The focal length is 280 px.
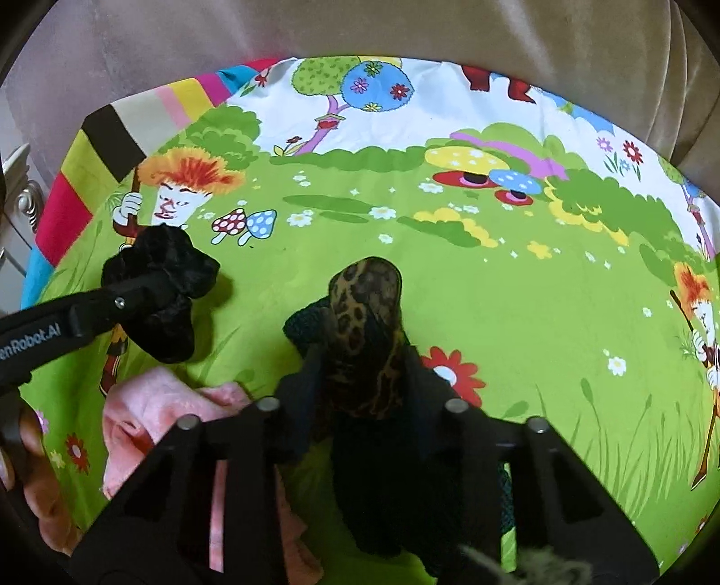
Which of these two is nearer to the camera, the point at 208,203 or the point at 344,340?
the point at 344,340

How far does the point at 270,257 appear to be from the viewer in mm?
187

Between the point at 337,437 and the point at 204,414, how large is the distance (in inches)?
2.41

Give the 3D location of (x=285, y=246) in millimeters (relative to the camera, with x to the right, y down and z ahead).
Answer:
(-55, -24, 191)

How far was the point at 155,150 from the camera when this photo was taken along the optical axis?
214mm

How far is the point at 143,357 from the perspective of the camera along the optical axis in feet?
0.476

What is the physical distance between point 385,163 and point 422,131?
0.286 feet

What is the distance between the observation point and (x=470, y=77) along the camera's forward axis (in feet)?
0.887

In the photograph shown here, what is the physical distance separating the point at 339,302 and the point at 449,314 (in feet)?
0.242

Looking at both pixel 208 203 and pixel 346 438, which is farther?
pixel 208 203

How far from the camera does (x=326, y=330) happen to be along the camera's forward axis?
114 mm

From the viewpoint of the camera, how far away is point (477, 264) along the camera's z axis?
0.174 metres

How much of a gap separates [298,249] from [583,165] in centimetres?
35.1

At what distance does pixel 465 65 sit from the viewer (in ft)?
0.871

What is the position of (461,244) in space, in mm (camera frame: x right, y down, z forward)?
(68, -25, 184)

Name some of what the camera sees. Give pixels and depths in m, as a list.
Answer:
- black cloth [164,248]: 0.114 m
- pink cloth [149,418]: 0.086 m
- bright green cartoon-print sheet [540,315]: 0.149 m
- leopard-print cloth [364,315]: 0.107 m

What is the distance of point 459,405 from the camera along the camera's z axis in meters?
0.074

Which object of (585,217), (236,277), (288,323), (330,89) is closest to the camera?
(288,323)
